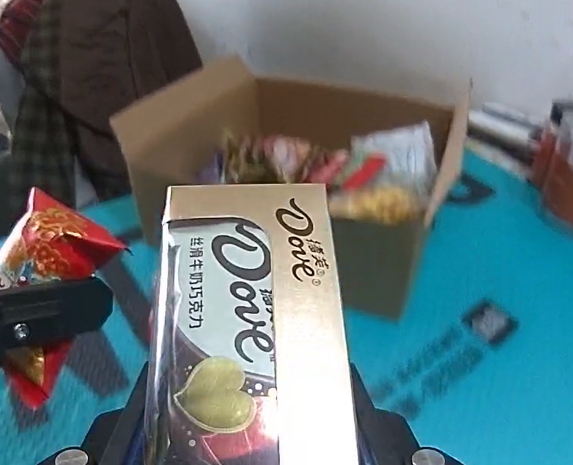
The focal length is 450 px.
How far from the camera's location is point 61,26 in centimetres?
71.5

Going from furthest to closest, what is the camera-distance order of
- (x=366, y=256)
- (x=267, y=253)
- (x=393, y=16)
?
(x=393, y=16)
(x=366, y=256)
(x=267, y=253)

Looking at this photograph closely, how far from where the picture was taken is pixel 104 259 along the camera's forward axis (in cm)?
14.2

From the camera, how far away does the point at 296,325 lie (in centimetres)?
9.5

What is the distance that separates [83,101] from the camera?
764 millimetres

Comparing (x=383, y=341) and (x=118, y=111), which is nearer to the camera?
(x=383, y=341)

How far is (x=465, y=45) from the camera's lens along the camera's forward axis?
1.994 feet

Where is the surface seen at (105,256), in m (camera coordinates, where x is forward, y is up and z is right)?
(0.142, -0.008, -0.061)

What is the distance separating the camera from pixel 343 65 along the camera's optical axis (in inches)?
32.09

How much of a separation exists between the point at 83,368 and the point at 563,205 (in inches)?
17.80

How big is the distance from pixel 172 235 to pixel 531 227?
41.5 centimetres

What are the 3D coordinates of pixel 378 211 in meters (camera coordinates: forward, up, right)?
(0.297, 0.015, 0.062)

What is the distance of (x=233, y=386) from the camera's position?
0.085 metres

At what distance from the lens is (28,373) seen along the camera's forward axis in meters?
0.127

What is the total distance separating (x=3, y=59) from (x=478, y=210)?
0.824 meters

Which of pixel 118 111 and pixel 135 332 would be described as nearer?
pixel 135 332

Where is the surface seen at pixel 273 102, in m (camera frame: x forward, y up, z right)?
(0.516, 0.155, -0.015)

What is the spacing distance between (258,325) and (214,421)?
0.023 m

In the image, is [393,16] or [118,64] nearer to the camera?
[393,16]

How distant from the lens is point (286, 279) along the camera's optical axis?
0.335 ft

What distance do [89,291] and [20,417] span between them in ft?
0.606

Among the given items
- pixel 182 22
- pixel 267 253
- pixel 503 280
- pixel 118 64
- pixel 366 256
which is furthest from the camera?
pixel 182 22

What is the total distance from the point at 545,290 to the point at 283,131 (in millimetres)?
343
